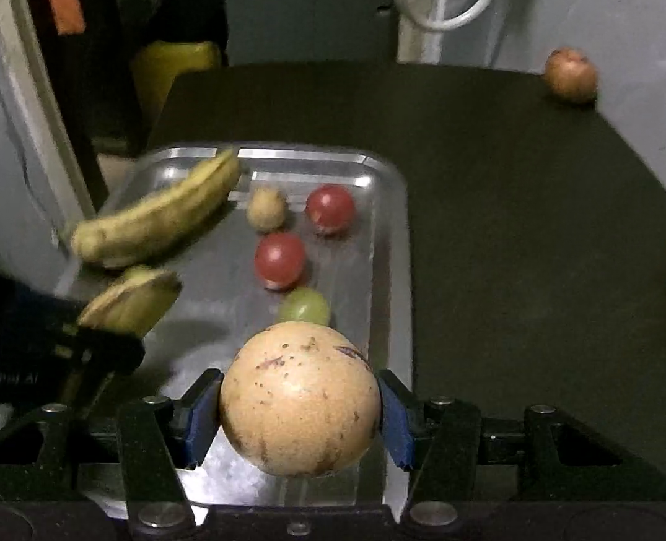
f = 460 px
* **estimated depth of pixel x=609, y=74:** 16.8 inches
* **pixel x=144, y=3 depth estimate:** 51.6 inches
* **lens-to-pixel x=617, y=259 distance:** 11.8 inches
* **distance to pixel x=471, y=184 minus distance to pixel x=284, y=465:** 9.1 inches
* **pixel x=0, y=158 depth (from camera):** 30.2 inches
